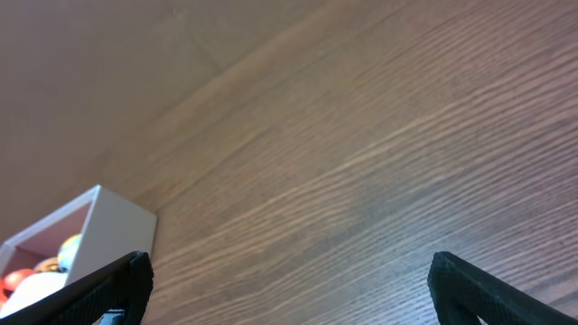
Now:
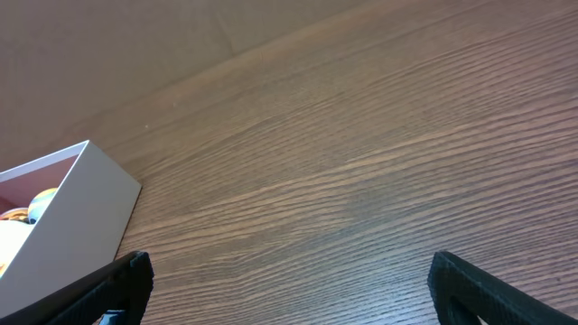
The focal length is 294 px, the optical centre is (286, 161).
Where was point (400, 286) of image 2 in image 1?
[413, 274]
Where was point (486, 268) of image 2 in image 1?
[491, 244]
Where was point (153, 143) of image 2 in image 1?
[161, 173]
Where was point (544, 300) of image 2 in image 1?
[550, 265]
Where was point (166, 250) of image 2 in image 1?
[191, 275]
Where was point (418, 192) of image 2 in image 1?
[417, 179]
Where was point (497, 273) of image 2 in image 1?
[502, 247]
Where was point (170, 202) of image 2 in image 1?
[186, 228]
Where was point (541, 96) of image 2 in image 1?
[521, 61]
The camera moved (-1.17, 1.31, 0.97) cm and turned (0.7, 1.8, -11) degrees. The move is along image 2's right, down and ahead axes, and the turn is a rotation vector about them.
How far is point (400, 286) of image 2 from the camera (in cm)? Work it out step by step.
In image 1: (413, 274)
Lens distortion: small
Without the rotation = (413, 274) rotated by (-0.7, -1.8, 11) degrees = (379, 298)
Disparity in x = 379 − 400 = -21 px
Pixels from centre = 379 − 286 = 93 px
Depth = (focal length × move right − pixels from centre × move ahead) ÷ disparity = (294 × (-1.17) − 93 × 0.97) ÷ (-21) = (-343.98 − 90.21) ÷ (-21) = -434.19 ÷ (-21) = 20.7 cm
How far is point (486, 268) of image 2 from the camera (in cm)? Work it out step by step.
In image 1: (491, 244)
Lens distortion: small
Without the rotation = (491, 244) rotated by (-0.7, -1.8, 11) degrees = (459, 282)
Disparity in x = 459 − 486 = -27 px
Pixels from centre = 459 − 286 = 173 px
Depth = (focal length × move right − pixels from centre × move ahead) ÷ disparity = (294 × (-1.17) − 173 × 0.97) ÷ (-27) = (-343.98 − 167.81) ÷ (-27) = -511.79 ÷ (-27) = 19.0 cm
